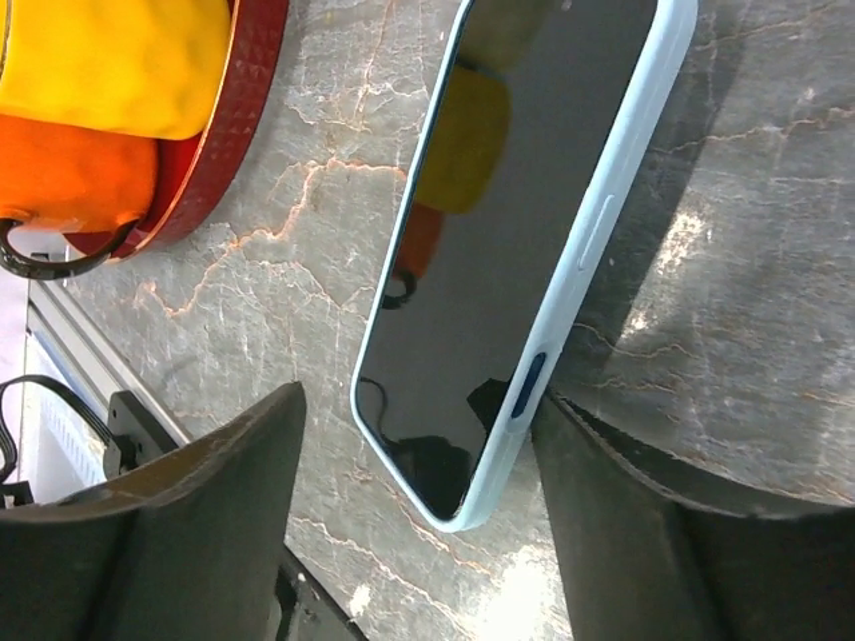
Question: Left or right: which way must the jaws travel to line up with the phone at (551,96)? Tell me briefly.
Answer: Right, judging by the image.

Question: Side offset from my fingertips to the yellow cup at (131,67)? Tell me briefly.
Answer: It's 115 mm left.

Question: Compute the distance along the gripper's forward axis from the finger tips to the yellow cup at (131,67). Tell me briefly.
Answer: Around 132 mm forward.

Question: how much further forward from the gripper tips to the phone at (551,96)
Tell me briefly.
Answer: I'd say 35 mm.

